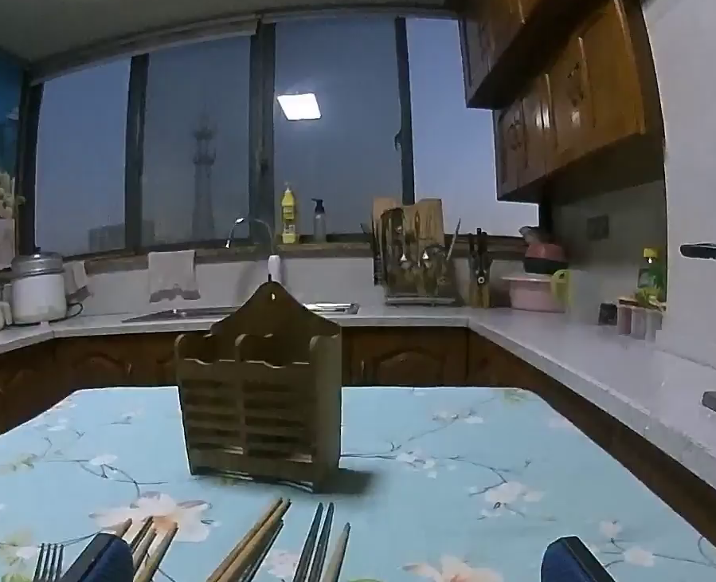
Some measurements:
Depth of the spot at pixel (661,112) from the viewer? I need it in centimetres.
86.4 centimetres
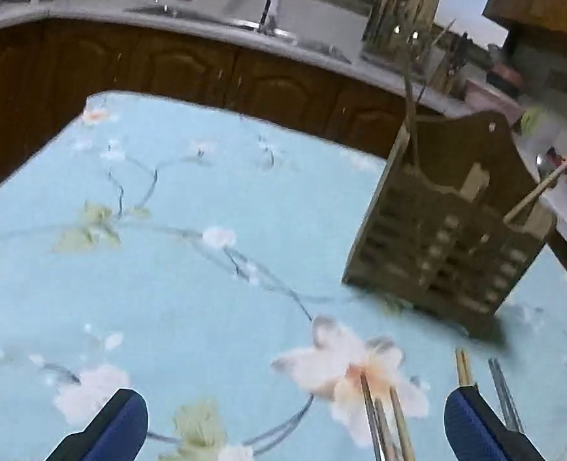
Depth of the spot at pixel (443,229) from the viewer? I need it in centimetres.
30.1 centimetres
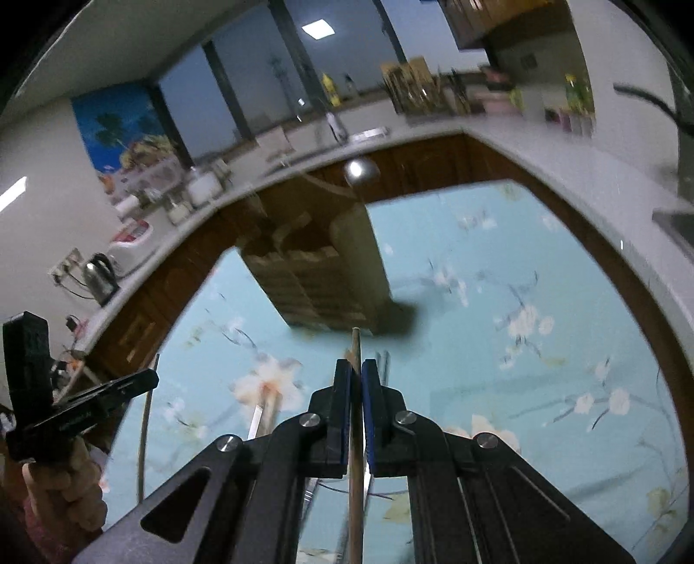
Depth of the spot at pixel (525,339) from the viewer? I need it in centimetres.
22.7 centimetres
